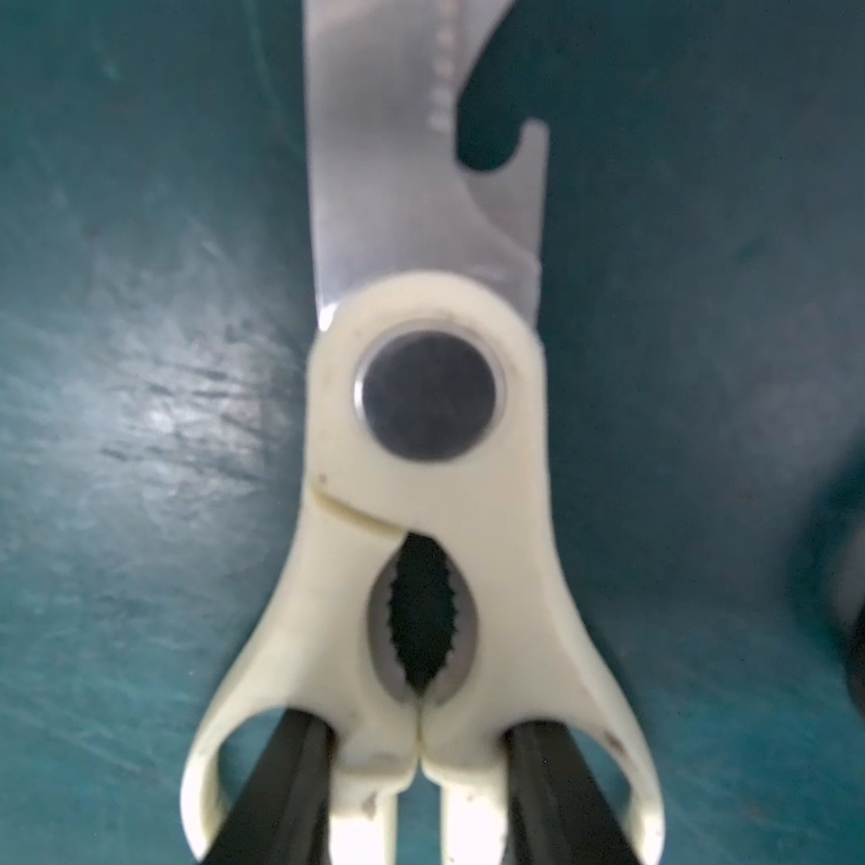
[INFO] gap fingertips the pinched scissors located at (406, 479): 5.1 centimetres.
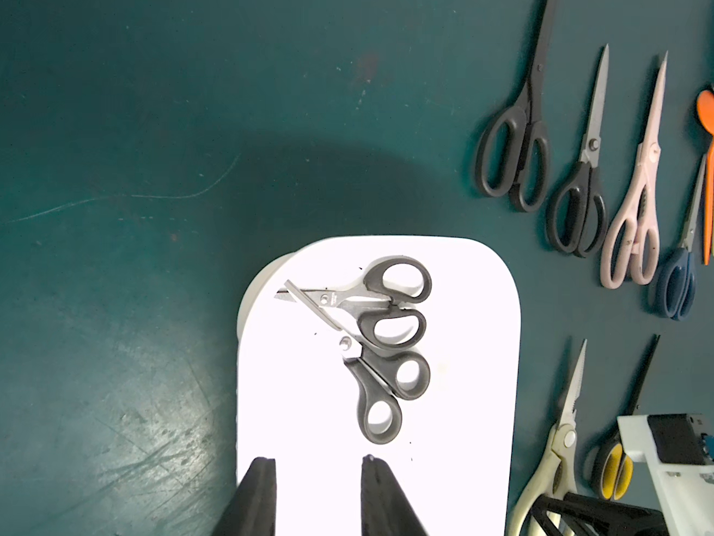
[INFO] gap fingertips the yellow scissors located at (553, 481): 34.5 centimetres.
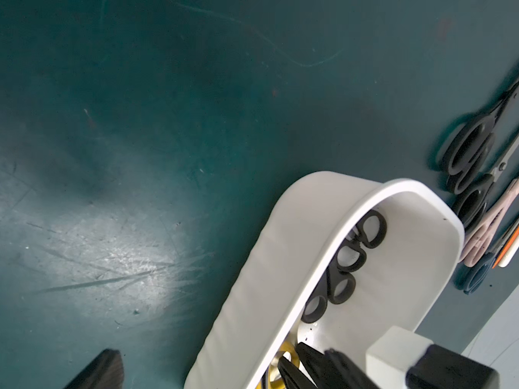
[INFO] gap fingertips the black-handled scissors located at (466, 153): 31.3 centimetres.
